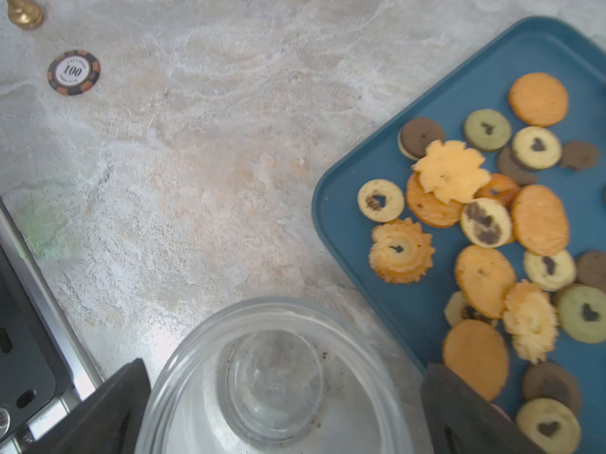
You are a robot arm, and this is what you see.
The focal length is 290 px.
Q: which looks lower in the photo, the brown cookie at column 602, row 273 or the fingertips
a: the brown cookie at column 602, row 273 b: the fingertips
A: b
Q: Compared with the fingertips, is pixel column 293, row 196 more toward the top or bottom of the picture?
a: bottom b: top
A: b
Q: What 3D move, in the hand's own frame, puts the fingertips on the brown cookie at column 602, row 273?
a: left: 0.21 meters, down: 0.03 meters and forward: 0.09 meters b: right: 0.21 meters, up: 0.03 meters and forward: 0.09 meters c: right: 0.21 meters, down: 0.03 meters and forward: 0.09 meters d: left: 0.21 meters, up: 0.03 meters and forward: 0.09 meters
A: c
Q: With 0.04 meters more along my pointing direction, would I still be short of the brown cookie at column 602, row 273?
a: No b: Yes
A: b
